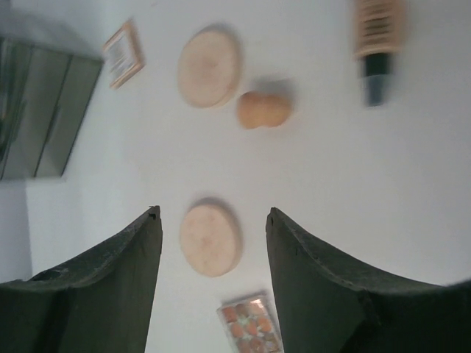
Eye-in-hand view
Suppose the square peach-framed palette at 246,319 and the tan bottle at 380,14 swapped positions. From the camera's view, which side of the square peach-framed palette at 246,319 would the tan bottle at 380,14 sit on, left or right?
=> left
If the round peach powder disc at 209,229 and the tan bottle at 380,14 were swept rightward together in the camera's view, which of the tan bottle at 380,14 or the round peach powder disc at 209,229 would be at the back, liable to be bumped from behind?
=> the round peach powder disc
A list sorted from nearest to farthest from the camera puts the round peach powder disc at 209,229 before the tan bottle at 380,14. Is that order correct or wrong?
=> wrong
Does `assert z(the tan bottle at 380,14) <= z(the round peach powder disc at 209,229)` pass, with z the distance along the camera's optical axis?
=> yes
